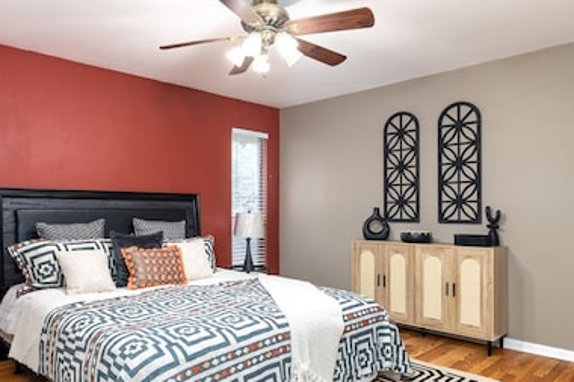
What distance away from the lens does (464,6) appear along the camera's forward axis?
3.24 meters

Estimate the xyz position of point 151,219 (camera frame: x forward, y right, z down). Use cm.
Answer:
(436, -137, 29)

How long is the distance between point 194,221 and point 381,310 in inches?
91.6

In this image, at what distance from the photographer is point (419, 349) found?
4.10 m

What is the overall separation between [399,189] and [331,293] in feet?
6.91

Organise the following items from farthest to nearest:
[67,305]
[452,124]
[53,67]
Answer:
[452,124] → [53,67] → [67,305]

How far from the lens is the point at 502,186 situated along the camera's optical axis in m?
4.39

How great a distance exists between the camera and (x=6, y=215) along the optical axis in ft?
11.0

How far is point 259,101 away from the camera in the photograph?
566 cm

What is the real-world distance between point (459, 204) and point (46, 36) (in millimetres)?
3974

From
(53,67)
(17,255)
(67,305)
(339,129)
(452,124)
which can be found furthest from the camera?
(339,129)

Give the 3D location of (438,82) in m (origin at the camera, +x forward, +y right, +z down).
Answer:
(4.75, 1.46, -1.07)

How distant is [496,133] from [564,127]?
0.50 meters

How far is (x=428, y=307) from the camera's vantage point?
437cm

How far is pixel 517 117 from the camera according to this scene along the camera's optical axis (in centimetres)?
432

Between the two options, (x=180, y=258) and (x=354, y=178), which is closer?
(x=180, y=258)

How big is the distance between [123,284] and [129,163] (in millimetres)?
1407

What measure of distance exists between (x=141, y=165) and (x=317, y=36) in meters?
2.11

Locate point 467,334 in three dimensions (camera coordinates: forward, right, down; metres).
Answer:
(4.14, 1.54, 1.26)

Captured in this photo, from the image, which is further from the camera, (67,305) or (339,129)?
(339,129)

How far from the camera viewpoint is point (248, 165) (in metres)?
5.68

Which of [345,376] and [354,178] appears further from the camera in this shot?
[354,178]

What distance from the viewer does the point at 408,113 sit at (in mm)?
4936
